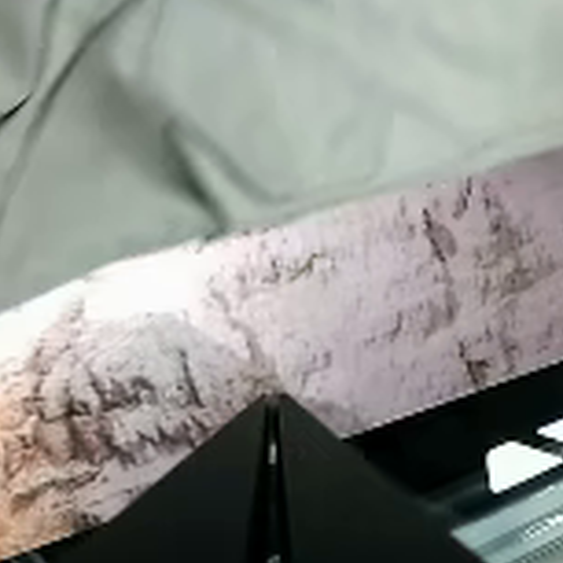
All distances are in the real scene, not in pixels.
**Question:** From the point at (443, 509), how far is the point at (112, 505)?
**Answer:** about 172 millimeters

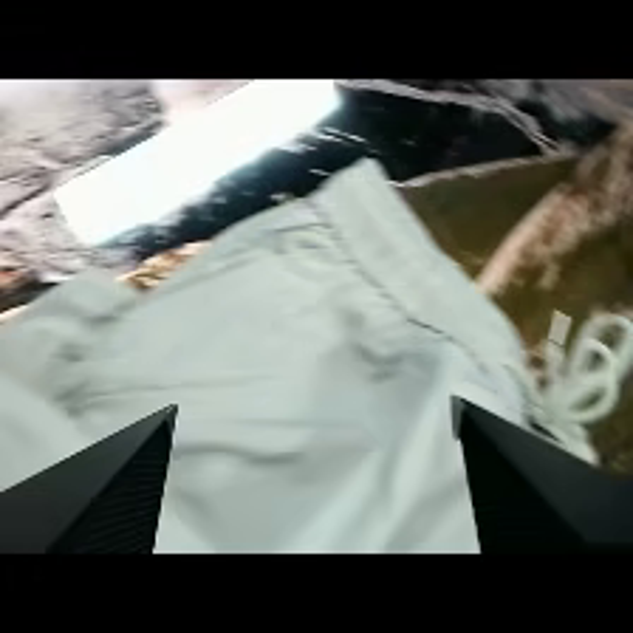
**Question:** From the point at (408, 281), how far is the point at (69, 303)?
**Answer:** about 181 millimeters

